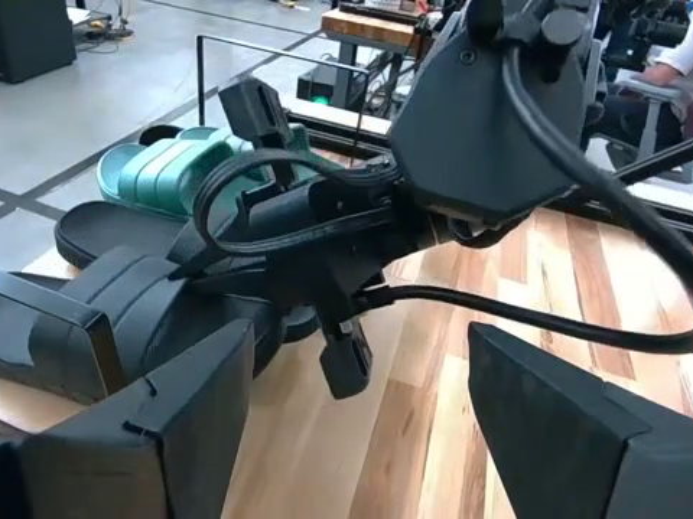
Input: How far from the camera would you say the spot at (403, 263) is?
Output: 54.1 cm
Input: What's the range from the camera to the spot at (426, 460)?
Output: 34.9 cm
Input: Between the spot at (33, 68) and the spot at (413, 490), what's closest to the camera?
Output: The spot at (413, 490)
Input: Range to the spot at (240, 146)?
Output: 49.2 cm
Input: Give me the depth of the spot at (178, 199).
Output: 41.7 cm
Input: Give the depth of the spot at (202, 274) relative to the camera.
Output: 29.3 cm
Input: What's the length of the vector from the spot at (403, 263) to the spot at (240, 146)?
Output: 22.2 cm
